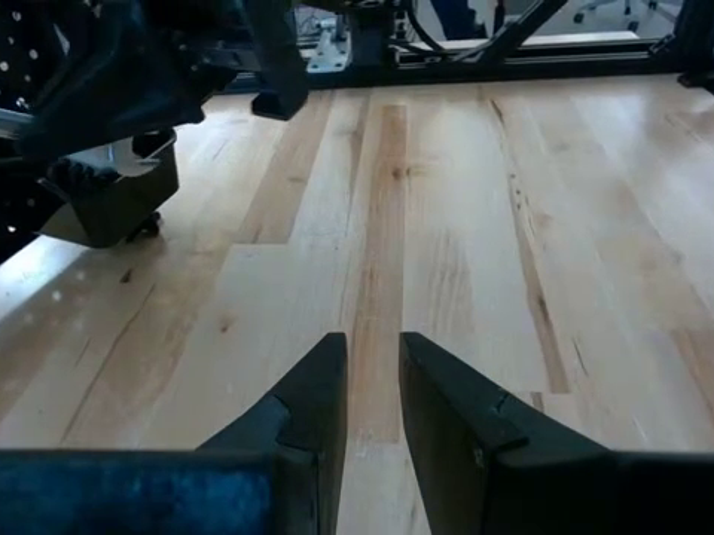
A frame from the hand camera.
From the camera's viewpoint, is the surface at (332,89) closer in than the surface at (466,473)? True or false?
False

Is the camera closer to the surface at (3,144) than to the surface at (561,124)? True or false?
True

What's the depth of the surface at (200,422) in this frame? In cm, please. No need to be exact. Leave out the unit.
25

